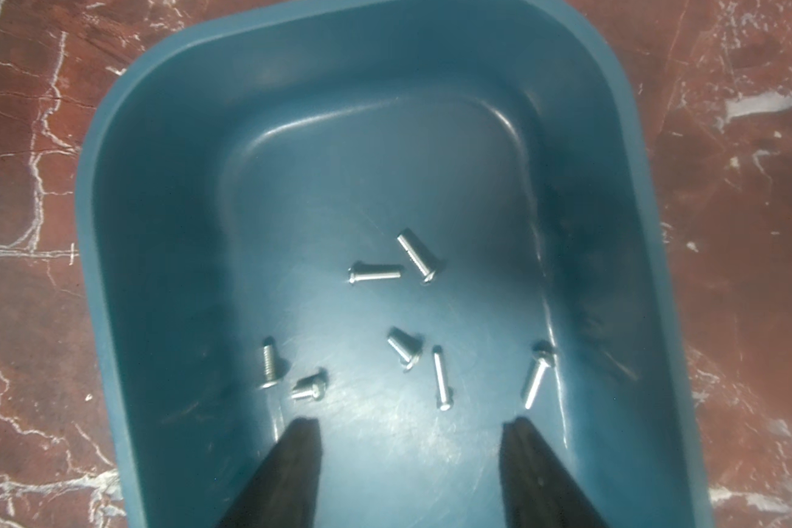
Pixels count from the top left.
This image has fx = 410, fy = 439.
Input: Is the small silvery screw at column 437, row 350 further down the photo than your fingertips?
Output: No.
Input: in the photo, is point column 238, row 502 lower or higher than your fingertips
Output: Lower.
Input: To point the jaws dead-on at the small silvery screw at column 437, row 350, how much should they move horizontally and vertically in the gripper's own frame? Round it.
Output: 0.01 m right and 0.05 m down.
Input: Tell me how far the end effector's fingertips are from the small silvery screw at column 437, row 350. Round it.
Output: Roughly 0.09 m.
